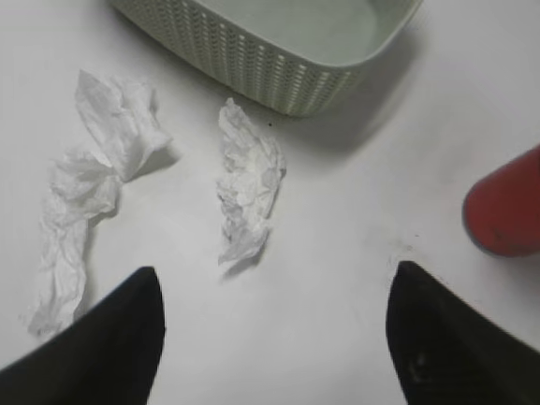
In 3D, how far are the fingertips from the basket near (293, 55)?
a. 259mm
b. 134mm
b. 134mm
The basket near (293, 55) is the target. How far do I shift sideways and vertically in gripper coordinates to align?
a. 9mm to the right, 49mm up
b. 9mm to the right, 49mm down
a. 9mm to the right, 49mm up
